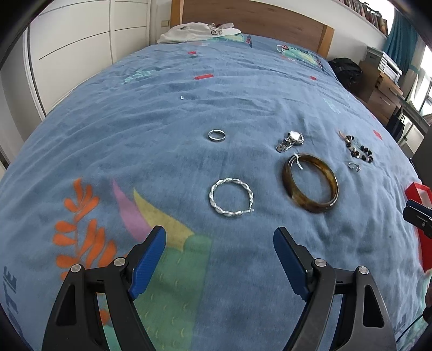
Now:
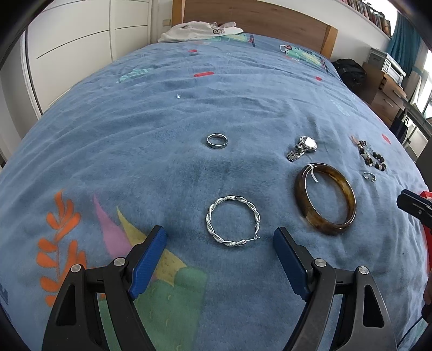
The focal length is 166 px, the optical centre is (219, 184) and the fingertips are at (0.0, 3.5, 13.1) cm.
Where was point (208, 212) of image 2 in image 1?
[211, 191]
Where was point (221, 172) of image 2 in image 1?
[220, 160]
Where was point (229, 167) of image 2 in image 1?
[227, 156]
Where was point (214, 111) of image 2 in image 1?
[214, 110]
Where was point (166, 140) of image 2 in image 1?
[174, 135]
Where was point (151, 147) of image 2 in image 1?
[161, 140]
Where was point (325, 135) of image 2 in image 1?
[312, 130]
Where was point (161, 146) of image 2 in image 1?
[170, 139]
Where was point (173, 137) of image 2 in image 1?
[179, 132]
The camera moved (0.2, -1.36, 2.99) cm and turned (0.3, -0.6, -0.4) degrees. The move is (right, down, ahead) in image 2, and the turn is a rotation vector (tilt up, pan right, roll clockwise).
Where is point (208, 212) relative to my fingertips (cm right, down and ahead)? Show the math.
Same point in image 1: (211, 191)
Lens distortion: small
Corrected for the turn = (211, 191) rotated by (-0.3, 0.6, 0.4) degrees = (213, 192)
Parallax in y = 192 - 212 = -20 px
Pixels from centre = 192 - 184 = 8 px
Depth = (focal length × move down - pixels from centre × move ahead) / parallax = (166 × (-1.36) - 8 × 2.99) / (-20) = (-225.76 - 23.92) / (-20) = -249.68 / (-20) = 12.5 cm
Right of the camera = (x - centre x) × depth / focal length = (208 - 219) × 12.5 / 166 = -0.8 cm
Down from the camera = (y - centre y) × depth / focal length = (212 - 184) × 12.5 / 166 = 2.1 cm
From the fingertips = (right, down, depth) - fingertips = (-0.8, 2.1, 12.5) - (0.0, 3.5, 13.1) = (-0.8, -1.4, -0.6) cm
If I closed now, would that point be between the fingertips? maybe
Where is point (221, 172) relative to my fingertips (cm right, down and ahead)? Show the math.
Same point in image 1: (220, 160)
Lens distortion: small
Corrected for the turn = (220, 160) rotated by (-0.3, 0.6, 0.4) degrees = (222, 161)
Parallax in y = 161 - 172 = -11 px
Pixels from centre = 161 - 184 = -23 px
Depth = (focal length × move down - pixels from centre × move ahead) / parallax = (166 × (-1.36) - (-23) × 2.99) / (-11) = (-225.76 - (-68.77)) / (-11) = -156.99 / (-11) = 14.3 cm
Right of the camera = (x - centre x) × depth / focal length = (221 - 219) × 14.3 / 166 = 0.2 cm
Down from the camera = (y - centre y) × depth / focal length = (172 - 184) × 14.3 / 166 = -1.0 cm
From the fingertips = (right, down, depth) - fingertips = (0.2, -1.0, 14.3) - (0.0, 3.5, 13.1) = (0.2, -4.5, 1.2) cm
If I closed now, would that point be between the fingertips? no
